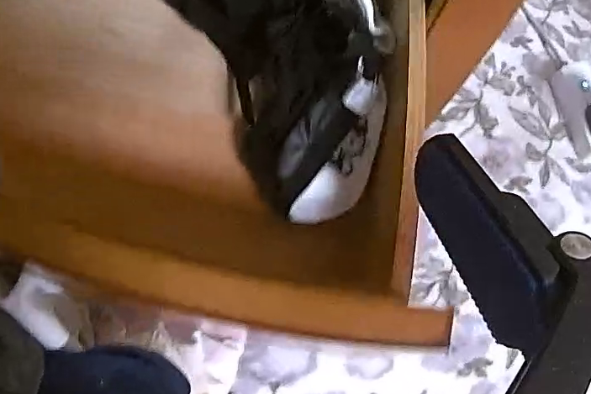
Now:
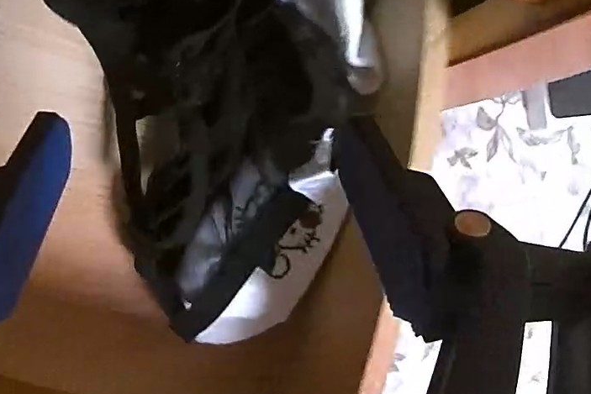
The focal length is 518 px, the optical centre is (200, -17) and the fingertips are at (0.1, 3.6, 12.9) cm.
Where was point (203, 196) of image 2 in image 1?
[291, 117]
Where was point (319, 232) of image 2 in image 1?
[368, 139]
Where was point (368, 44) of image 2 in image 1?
[382, 23]
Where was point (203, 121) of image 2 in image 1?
[288, 70]
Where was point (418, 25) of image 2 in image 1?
[407, 7]
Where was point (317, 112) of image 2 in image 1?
[354, 55]
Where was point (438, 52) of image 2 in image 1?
[421, 24]
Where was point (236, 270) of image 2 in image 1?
[314, 161]
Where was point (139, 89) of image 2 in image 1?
[249, 61]
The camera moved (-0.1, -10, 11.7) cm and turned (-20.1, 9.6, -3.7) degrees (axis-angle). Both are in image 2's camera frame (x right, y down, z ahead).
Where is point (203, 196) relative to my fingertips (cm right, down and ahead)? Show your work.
Same point in image 1: (291, 117)
Lens distortion: large, but it mostly cancels out here
Without the rotation = (291, 117) rotated by (20.1, -9.6, 3.7) degrees = (199, -66)
Shift in y = -66 - 196 = -262 px
Pixels from centre = -66 - (-17) = -49 px
Depth = (focal length * move down - pixels from centre * move ahead) / shift = (518 * (-10) - (-49) * 11.7) / (-262) = (-5180 - (-573.3)) / (-262) = -4606.7 / (-262) = 17.6 cm
Right of the camera ~ 0.1 cm
Down from the camera ~ 7.7 cm
From the fingertips = (right, down, depth) - fingertips = (0.1, 7.7, 17.6) - (0.1, 3.6, 12.9) = (0.0, 4.1, 4.7) cm
Between the fingers? no
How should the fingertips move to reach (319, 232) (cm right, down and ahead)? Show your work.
Same point in image 1: (368, 139)
Lens distortion: large, but it mostly cancels out here
Without the rotation = (368, 139) rotated by (20.1, -9.6, 3.7) degrees = (267, -43)
Shift in y = -43 - 232 = -275 px
Pixels from centre = -43 - (-17) = -26 px
Depth = (focal length * move down - pixels from centre * move ahead) / shift = (518 * (-10) - (-26) * 11.7) / (-275) = (-5180 - (-304.2)) / (-275) = -4875.8 / (-275) = 17.7 cm
Right of the camera ~ 4.5 cm
Down from the camera ~ 9.5 cm
From the fingertips = (right, down, depth) - fingertips = (4.5, 9.5, 17.7) - (0.1, 3.6, 12.9) = (4.4, 5.9, 4.8) cm
Between the fingers? no
